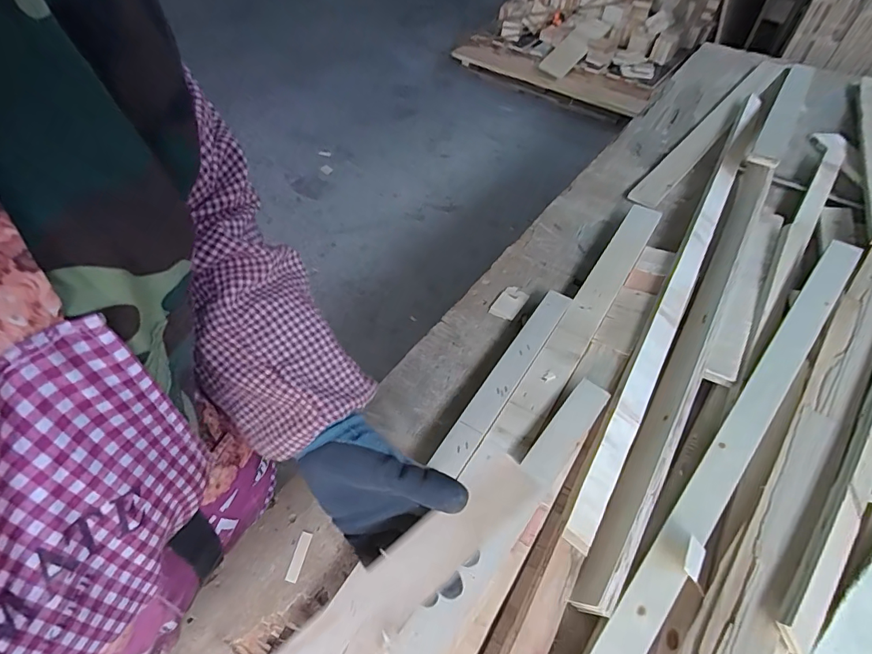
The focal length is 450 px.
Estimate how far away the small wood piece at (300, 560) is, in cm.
49.7
